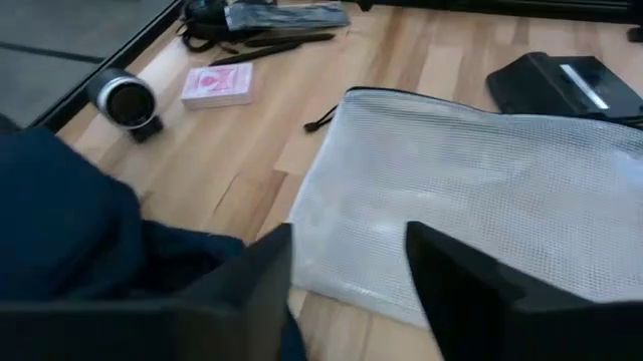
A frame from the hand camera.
- point (354, 228) depth: 31.5 centimeters
- point (454, 97) z-depth: 41.2 centimeters
- point (465, 126) vs point (17, 154) nearer: point (17, 154)
- depth at point (594, 182): 31.6 centimeters
